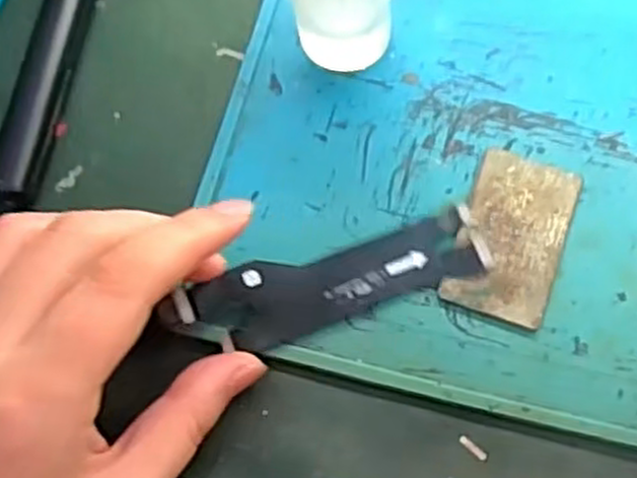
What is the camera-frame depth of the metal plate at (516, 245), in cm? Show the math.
Edge pixels: (535, 161), (487, 318)
Physical size across the view ≈ 5.8 cm
Size in pixels = √((535 - 487)² + (318 - 161)²) = 164 px
Focal length ≈ 790 px
Distance = focal length · physical size / size in pixels = 790 · 5.8 / 164 = 27.9 cm
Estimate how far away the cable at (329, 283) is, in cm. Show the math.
Edge pixels: (169, 329), (470, 218)
Physical size across the view ≈ 11.0 cm
Size in pixels = √((470 - 169)² + (329 - 218)²) = 321 px
Distance = focal length · physical size / size in pixels = 790 · 11.0 / 321 = 27.1 cm
